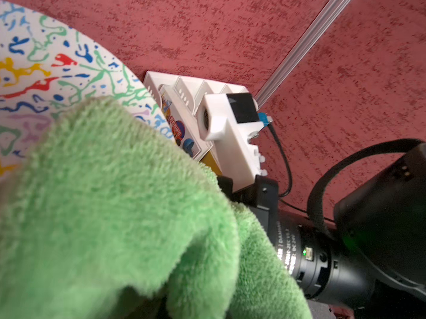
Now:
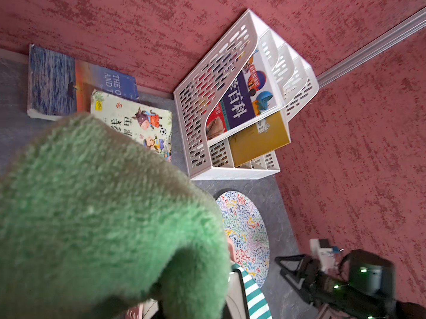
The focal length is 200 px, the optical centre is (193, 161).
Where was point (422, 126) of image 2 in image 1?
[371, 107]
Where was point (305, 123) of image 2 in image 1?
[267, 133]
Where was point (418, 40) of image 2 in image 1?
[336, 29]
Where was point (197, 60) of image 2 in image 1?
hidden
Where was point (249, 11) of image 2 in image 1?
[148, 72]
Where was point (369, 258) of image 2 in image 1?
moved
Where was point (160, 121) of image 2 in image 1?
hidden
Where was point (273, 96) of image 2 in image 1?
[195, 142]
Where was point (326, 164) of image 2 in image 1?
[299, 168]
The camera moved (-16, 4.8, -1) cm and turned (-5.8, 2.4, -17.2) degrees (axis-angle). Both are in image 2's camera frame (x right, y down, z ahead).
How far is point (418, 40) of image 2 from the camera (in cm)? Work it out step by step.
In image 1: (336, 29)
Lens distortion: small, but non-square pixels can throw off triangulation
Estimated depth ≈ 57.2 cm
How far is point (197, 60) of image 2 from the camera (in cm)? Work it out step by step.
In image 1: hidden, so can't triangulate
Estimated depth ≈ 51.2 cm
